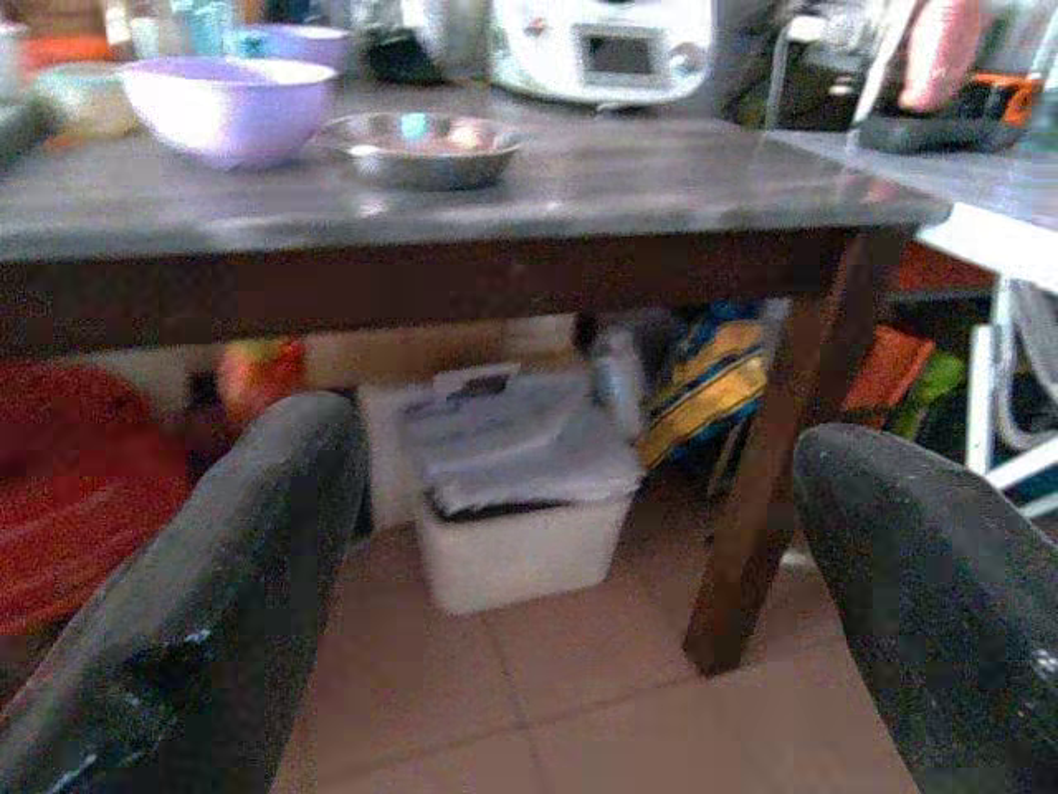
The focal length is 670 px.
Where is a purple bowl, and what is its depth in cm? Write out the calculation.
Location: (228, 111)
Opposite edges: (135, 110), (330, 115)
Apparent size = √((330 − 135)² + (115 − 110)²) = 195 px
Actual size ≈ 13.2 cm
Depth = focal length × actual size ÷ apparent size = 670 × 13.2 ÷ 195 = 45.4 cm
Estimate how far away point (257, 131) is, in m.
0.459
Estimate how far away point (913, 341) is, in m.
1.116
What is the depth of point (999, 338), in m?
0.816
